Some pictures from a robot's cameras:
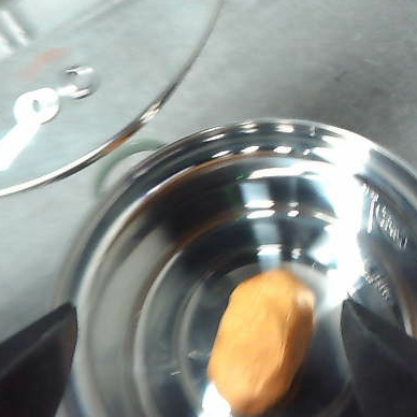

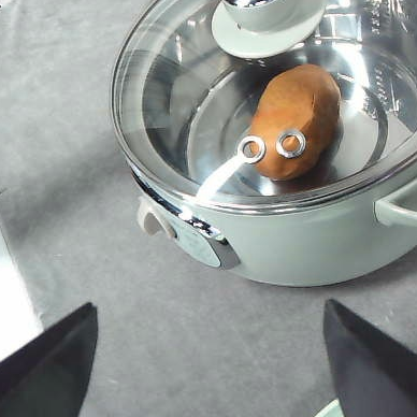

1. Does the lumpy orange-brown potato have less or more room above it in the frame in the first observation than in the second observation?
more
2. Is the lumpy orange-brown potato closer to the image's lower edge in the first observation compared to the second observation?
yes
